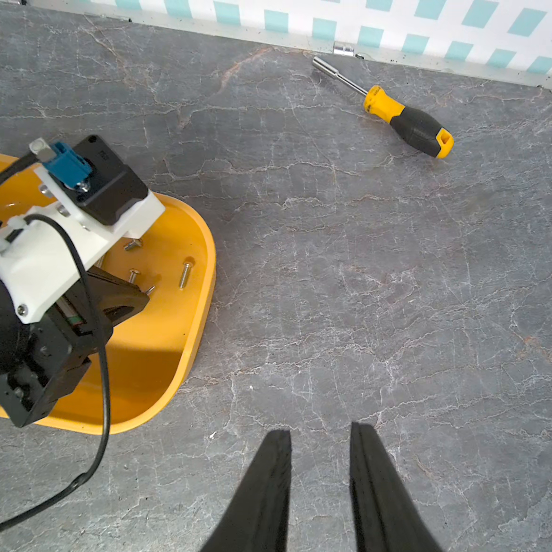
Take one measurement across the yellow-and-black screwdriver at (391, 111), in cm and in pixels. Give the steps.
True size ≈ 19.0 cm
Edge pixels: (313, 59), (450, 150)
Size in pixels = √((450 − 313)² + (150 − 59)²) = 164 px
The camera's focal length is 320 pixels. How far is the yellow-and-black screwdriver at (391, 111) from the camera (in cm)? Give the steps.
Distance from the camera = focal length × true size / size in pixels = 320 × 19.0 / 164 = 37.1 cm
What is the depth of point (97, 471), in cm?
26.2
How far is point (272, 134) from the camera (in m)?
0.356
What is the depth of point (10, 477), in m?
0.253
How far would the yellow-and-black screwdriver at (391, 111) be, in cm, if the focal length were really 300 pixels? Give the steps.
Distance from the camera = focal length × true size / size in pixels = 300 × 19.0 / 164 = 34.8 cm
